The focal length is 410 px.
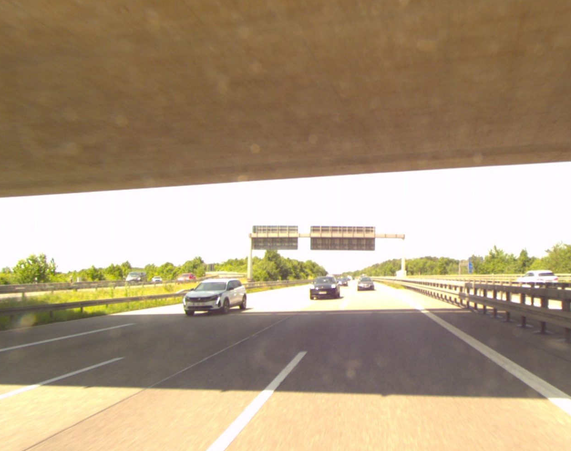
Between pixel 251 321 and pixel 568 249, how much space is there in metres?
49.0

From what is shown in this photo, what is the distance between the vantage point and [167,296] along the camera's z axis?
30.4m

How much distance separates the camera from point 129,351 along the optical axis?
1095 centimetres

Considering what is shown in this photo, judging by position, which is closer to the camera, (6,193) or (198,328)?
(198,328)

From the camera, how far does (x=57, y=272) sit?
2323 inches

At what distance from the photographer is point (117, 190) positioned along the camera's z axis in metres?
19.3

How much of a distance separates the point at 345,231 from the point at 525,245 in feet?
106

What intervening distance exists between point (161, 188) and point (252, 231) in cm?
4277

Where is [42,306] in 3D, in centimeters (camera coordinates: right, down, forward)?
(-1112, 401, 2208)

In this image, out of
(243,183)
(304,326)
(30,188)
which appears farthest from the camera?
(30,188)

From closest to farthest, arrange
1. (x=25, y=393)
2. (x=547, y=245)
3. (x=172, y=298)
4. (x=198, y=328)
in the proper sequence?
(x=25, y=393) < (x=198, y=328) < (x=172, y=298) < (x=547, y=245)

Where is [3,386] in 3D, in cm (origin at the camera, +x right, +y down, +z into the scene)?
(-467, 280, 791)

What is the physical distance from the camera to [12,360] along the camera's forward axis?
10.6 meters

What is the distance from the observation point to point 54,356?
10.8 metres

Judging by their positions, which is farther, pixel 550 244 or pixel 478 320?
pixel 550 244

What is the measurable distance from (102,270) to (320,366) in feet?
222

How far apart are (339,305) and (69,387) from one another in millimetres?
16366

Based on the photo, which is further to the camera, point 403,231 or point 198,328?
point 403,231

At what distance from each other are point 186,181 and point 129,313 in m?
10.8

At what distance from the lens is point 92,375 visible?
8.25 metres

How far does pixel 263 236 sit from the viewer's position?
6021 centimetres

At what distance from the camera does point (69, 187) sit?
736 inches

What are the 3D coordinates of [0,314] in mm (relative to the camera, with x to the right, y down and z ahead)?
(-10315, 3457, 17682)
